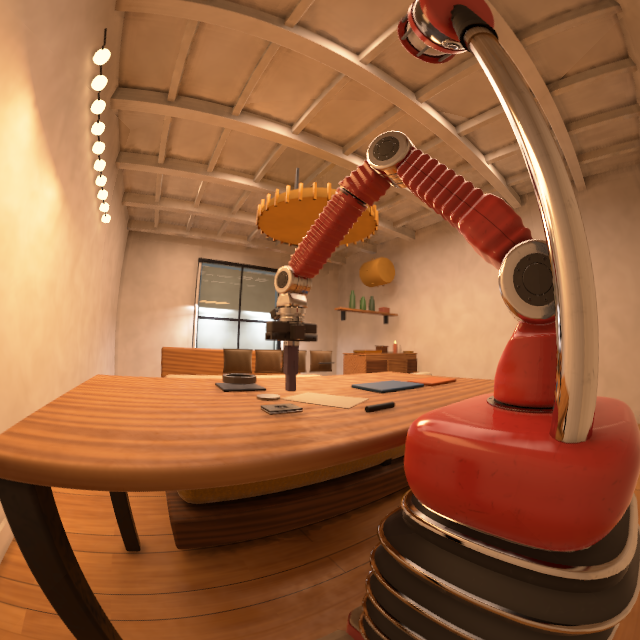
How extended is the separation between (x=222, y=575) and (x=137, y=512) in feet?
2.10

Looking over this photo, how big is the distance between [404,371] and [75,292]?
14.582ft

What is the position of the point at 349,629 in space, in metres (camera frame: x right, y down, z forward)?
(0.075, 0.786, 0.395)

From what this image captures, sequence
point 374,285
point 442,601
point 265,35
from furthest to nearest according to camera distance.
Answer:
1. point 374,285
2. point 265,35
3. point 442,601

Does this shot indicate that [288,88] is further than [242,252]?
No

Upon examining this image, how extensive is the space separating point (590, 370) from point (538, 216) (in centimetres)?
397.4

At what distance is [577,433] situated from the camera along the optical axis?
0.17 m

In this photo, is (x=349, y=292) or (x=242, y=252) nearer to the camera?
(x=242, y=252)

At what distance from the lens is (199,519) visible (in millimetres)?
840

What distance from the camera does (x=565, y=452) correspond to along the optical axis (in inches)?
6.47

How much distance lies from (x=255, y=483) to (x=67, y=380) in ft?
6.33

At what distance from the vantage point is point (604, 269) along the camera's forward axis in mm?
2022

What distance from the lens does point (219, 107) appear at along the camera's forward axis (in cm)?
185.5

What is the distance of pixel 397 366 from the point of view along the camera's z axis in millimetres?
4233

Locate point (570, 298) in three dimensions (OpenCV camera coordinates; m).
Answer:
(0.233, -0.020, 0.188)

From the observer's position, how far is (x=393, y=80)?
1.56 metres

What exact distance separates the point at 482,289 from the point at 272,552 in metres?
3.94

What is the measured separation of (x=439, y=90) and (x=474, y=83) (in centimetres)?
35.1

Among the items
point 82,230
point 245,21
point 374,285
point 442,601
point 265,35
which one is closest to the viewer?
point 442,601

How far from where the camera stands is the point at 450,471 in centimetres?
25.6

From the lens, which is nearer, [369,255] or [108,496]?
[108,496]

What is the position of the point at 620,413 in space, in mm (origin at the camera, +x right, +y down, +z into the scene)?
(382, 119, 193)

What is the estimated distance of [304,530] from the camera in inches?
43.60
